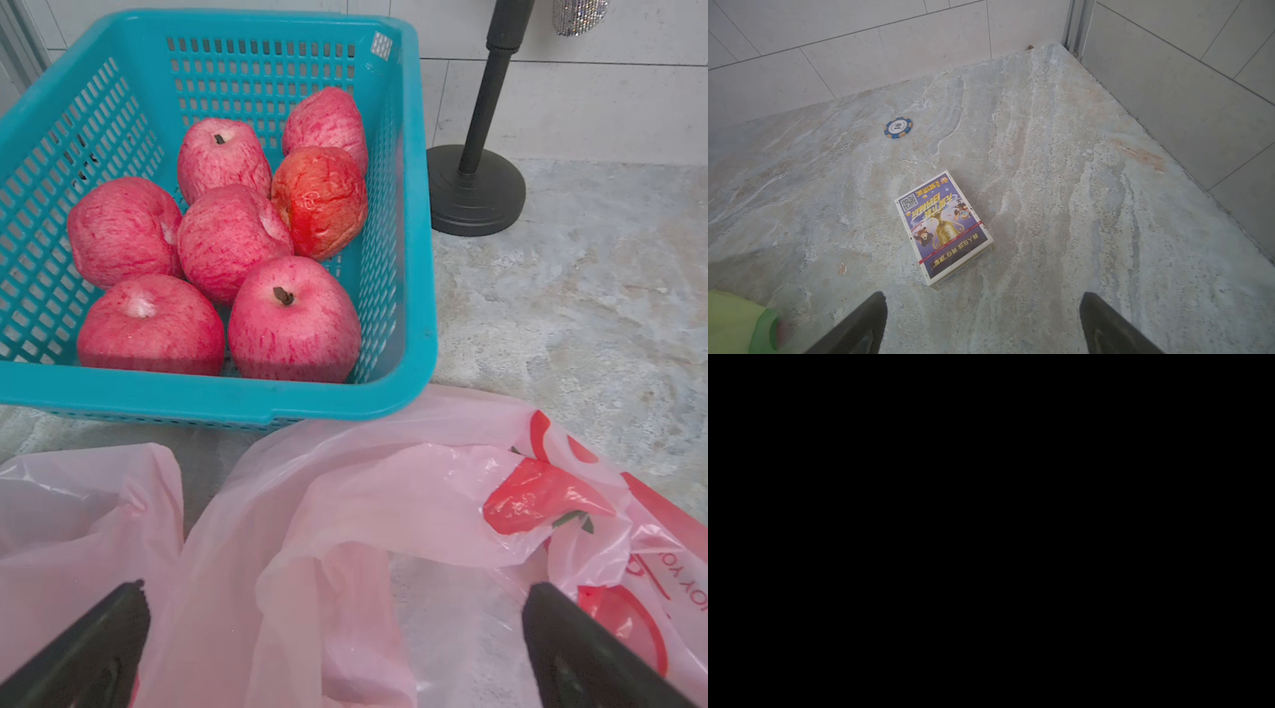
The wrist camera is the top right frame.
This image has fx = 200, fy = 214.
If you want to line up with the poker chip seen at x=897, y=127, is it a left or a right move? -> Going by the photo, left.
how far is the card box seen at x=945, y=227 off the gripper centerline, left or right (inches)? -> 1.4 inches left to line up with the card box seen at x=945, y=227.
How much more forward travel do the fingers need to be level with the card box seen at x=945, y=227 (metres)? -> About 0.077 metres along the axis.
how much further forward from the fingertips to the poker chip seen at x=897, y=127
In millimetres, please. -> It's 232 millimetres.
